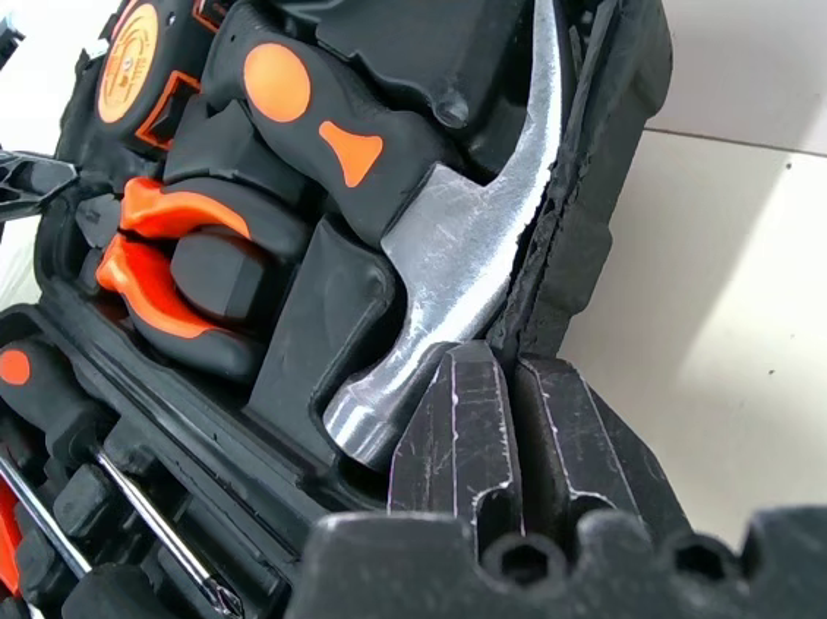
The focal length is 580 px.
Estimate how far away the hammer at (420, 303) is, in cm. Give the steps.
Actual size ≈ 8.3 cm
Edge pixels: (334, 439), (561, 84)
Size in pixels = sqrt((561 - 334)^2 + (439 - 84)^2) = 421 px
Distance = focal length * actual size / size in pixels = 580 * 8.3 / 421 = 11.4 cm
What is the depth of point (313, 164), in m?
0.14
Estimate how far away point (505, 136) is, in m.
0.12
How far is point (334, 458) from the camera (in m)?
0.12
